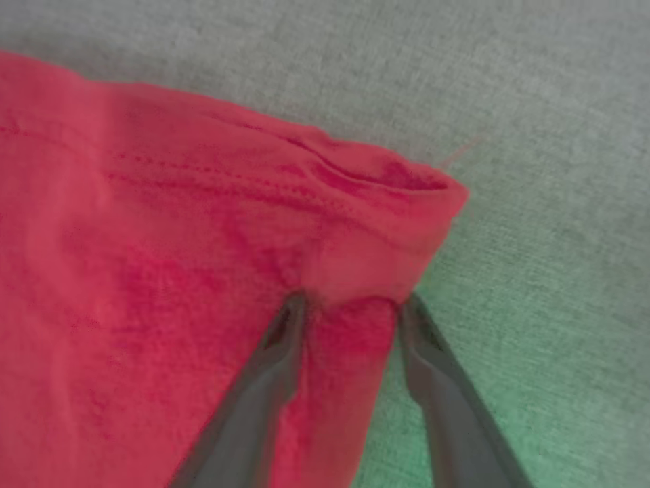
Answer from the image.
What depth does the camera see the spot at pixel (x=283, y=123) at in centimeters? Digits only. 9.2
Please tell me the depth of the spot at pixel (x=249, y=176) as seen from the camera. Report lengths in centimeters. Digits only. 9.4
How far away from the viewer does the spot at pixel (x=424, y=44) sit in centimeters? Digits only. 8.6
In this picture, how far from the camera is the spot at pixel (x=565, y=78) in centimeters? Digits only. 8.4
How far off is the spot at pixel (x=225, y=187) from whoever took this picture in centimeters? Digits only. 9.5
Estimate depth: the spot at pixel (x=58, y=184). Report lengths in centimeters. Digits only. 10.0
